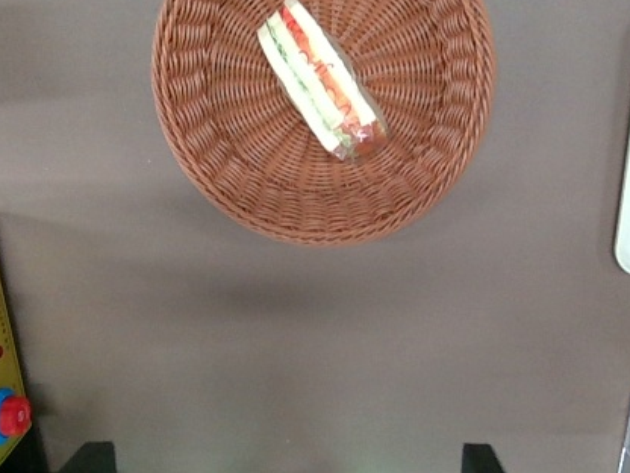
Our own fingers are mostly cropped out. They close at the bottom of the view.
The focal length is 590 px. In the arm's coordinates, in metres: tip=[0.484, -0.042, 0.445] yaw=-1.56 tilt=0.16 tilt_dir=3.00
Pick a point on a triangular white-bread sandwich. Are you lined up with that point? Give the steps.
Triangular white-bread sandwich: at (314, 73)
Where the gripper would land: (331, 177)
Gap right in the picture ≈ -0.011 m
Gap up in the picture ≈ 0.097 m
Picture right, in the arm's axes = (cos(yaw), sin(yaw)) = (cos(-1.56), sin(-1.56)) = (0.011, -1.000)
Picture up, in the arm's axes = (-sin(yaw), cos(yaw)) = (1.000, 0.011)
Move = gap right × picture right + gap up × picture up = -0.011 × (0.011, -1.000) + 0.097 × (1.000, 0.011) = (0.097, 0.012) m
New position = tip + move = (0.484, -0.042) + (0.097, 0.012) = (0.581, -0.030) m
Distance to move = √(0.097² + 0.012²) = 0.098 m
Lined up (within 0.02 m)? 0.098 ≥ 0.02, so no
